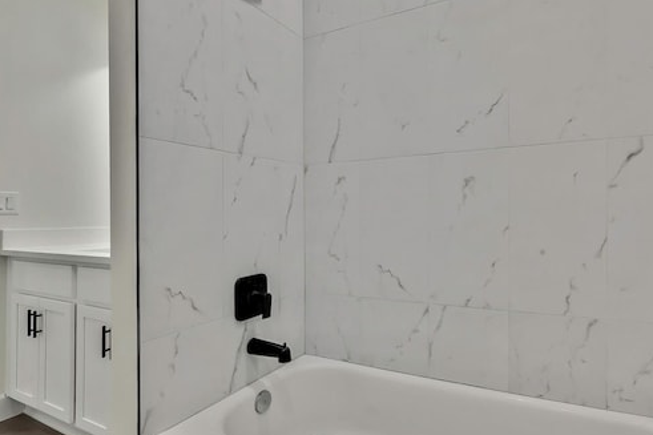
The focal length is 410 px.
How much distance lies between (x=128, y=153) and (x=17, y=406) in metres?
2.16

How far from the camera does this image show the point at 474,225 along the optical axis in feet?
4.38

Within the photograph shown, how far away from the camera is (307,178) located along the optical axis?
1694mm

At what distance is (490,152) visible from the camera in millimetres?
1296

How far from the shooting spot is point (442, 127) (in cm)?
138

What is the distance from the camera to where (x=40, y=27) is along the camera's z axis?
2.51m

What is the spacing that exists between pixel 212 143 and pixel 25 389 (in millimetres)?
1919

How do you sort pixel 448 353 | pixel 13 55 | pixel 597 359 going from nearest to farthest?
pixel 597 359 → pixel 448 353 → pixel 13 55

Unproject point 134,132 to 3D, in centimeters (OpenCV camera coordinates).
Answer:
(-48, -22, 107)

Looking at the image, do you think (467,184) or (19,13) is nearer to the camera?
(467,184)

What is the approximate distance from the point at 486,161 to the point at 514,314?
1.62 ft

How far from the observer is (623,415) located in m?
1.12

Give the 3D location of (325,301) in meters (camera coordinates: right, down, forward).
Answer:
(0.00, 0.33, 1.67)

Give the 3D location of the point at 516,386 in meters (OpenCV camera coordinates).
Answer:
(0.60, 0.53, 1.29)

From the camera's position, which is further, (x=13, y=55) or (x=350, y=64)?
(x=13, y=55)

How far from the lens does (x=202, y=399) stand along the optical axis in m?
1.27

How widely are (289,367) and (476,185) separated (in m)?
0.94

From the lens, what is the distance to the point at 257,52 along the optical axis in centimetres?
144

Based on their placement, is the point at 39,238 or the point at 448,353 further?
the point at 39,238

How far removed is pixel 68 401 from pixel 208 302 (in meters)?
1.27

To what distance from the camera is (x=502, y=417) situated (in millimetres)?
1263

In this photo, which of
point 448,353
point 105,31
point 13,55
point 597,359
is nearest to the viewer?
point 597,359

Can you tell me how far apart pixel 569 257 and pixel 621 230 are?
16cm
